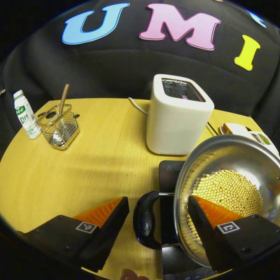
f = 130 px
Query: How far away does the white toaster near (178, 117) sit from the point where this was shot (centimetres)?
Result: Estimated at 21.4 cm.
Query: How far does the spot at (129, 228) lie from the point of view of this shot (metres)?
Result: I'd say 0.174 m.
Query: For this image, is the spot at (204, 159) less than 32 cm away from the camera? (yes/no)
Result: Yes
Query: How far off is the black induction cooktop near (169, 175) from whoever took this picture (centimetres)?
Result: Approximately 22.4 cm.
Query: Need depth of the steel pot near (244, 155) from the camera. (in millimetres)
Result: About 204 mm.
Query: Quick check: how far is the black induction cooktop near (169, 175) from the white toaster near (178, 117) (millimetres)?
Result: 124 mm or so.
